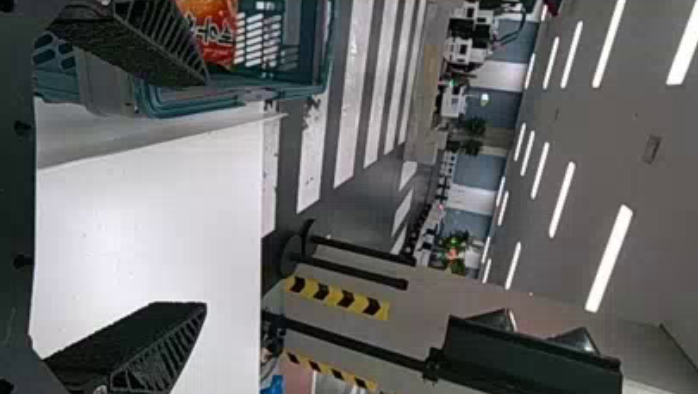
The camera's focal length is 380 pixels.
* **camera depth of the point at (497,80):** 14.2 m.
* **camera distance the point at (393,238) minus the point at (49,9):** 7.5 m.
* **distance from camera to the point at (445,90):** 8.7 m.
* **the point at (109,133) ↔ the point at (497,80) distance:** 15.6 m.
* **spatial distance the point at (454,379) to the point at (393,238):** 6.0 m.
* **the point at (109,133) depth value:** 0.4 m.
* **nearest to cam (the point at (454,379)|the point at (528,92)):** The point at (454,379).
